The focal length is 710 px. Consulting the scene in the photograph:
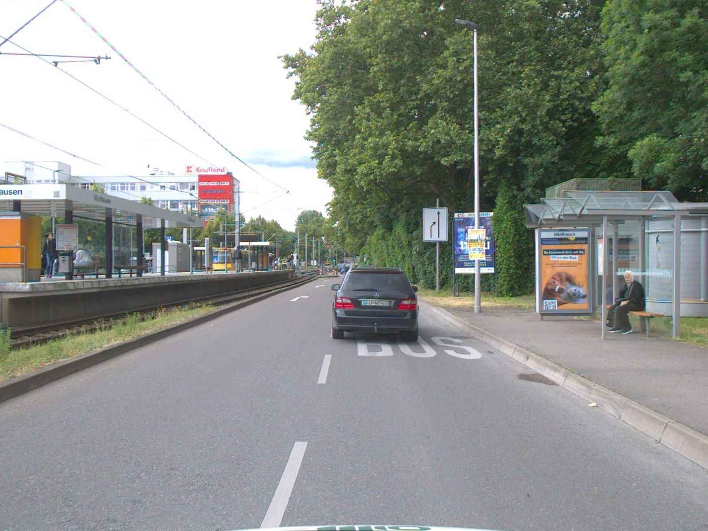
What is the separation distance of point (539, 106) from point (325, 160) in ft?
42.1

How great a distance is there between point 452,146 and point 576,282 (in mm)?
15534

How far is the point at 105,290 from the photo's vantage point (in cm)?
2258

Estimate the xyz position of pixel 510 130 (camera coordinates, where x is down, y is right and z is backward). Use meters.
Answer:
(-5.61, 6.81, -31.30)

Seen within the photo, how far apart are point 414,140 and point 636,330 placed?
21123 mm

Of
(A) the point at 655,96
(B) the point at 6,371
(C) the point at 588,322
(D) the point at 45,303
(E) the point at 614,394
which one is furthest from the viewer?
(A) the point at 655,96

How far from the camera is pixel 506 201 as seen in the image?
108 feet

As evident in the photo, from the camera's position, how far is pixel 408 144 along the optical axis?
33.7m

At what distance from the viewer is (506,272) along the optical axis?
3252cm

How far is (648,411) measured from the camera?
712cm

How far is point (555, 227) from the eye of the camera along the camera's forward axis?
17.9 m

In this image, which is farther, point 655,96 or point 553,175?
point 553,175

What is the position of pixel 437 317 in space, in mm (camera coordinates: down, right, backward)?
(1490, 2505, -21432)

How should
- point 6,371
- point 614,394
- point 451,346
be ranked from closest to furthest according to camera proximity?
point 614,394, point 6,371, point 451,346

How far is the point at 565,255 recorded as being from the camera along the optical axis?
58.8 ft

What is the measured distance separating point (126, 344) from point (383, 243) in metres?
58.1

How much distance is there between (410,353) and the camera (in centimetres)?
1271

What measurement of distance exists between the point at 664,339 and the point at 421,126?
81.3 ft

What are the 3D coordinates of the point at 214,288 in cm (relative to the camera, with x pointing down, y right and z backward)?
(128, -799, -4079)

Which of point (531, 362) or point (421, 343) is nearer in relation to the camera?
point (531, 362)

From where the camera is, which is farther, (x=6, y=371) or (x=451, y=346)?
(x=451, y=346)

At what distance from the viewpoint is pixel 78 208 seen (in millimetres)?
23913

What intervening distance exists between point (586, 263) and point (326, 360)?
903 centimetres
